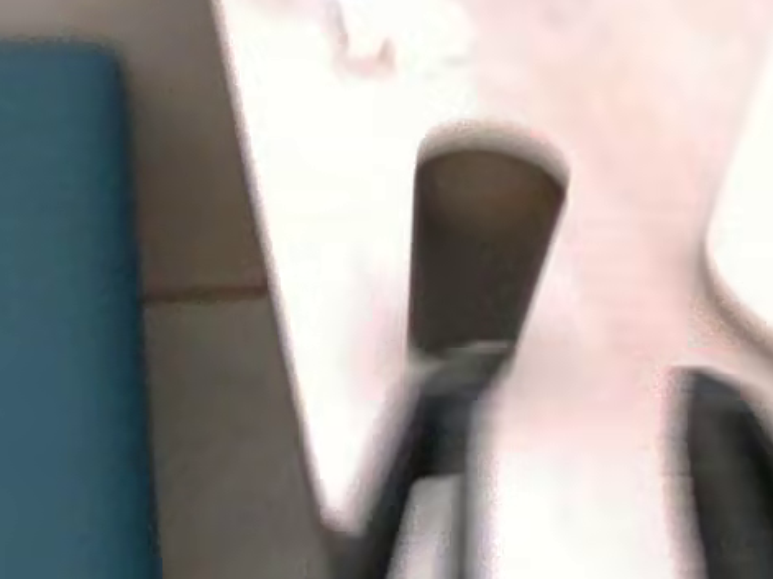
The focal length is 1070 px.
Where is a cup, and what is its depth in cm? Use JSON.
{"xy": [486, 240], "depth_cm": 50.7}
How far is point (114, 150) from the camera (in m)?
1.22
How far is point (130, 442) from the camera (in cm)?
90.8
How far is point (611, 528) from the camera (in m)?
0.53
